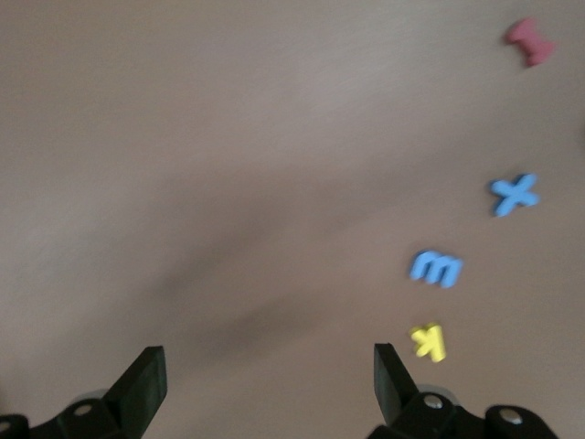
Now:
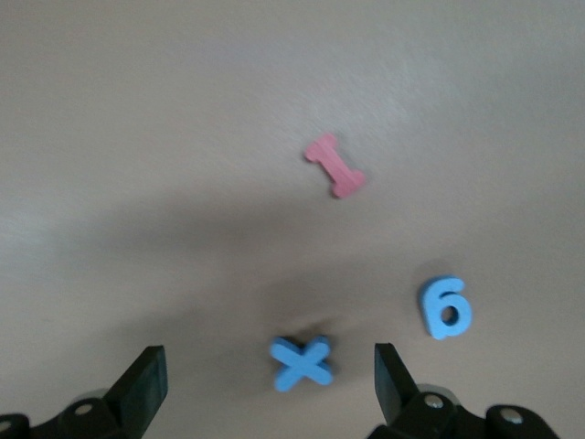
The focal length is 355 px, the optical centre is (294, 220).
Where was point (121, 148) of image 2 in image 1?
[378, 53]
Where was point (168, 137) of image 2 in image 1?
[411, 40]
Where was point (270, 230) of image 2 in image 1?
[484, 98]
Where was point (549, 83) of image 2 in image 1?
out of view
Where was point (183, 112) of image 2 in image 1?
[420, 19]
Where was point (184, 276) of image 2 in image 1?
[427, 142]
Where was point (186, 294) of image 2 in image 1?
[429, 156]
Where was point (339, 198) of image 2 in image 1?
[532, 65]
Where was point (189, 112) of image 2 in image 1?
[425, 19]
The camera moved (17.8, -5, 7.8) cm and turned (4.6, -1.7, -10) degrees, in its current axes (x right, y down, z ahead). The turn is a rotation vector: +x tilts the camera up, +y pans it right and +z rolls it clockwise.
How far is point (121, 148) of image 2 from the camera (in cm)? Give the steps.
In image 1: (378, 53)
Lens distortion: small
Corrected for the turn = (378, 53) rotated by (-4.6, 1.7, 10) degrees = (411, 103)
Parallax in x = 411 - 121 = 290 px
Pixels from centre = 411 - 294 = 117 px
Depth = (focal length * move right - pixels from centre * move ahead) / parallax = (355 * 17.8 - 117 * 7.8) / 290 = (6319 - 912.6) / 290 = 5406.4 / 290 = 18.6 cm
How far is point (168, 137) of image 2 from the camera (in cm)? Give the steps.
In image 1: (411, 40)
Lens distortion: small
Corrected for the turn = (411, 40) rotated by (-4.6, 1.7, 10) degrees = (445, 96)
Parallax in x = 445 - 168 = 277 px
Pixels from centre = 445 - 294 = 151 px
Depth = (focal length * move right - pixels from centre * move ahead) / parallax = (355 * 17.8 - 151 * 7.8) / 277 = (6319 - 1177.8) / 277 = 5141.2 / 277 = 18.6 cm
